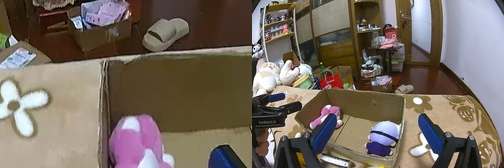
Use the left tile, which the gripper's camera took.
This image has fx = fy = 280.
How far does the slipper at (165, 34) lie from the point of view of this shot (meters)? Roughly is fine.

Roughly 1.06m from the viewpoint.

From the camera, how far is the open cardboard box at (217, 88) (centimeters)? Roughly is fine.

I'd say 25cm.

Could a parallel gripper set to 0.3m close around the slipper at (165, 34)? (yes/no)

yes

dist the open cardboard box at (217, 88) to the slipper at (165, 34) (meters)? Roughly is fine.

Roughly 0.84m in a straight line.

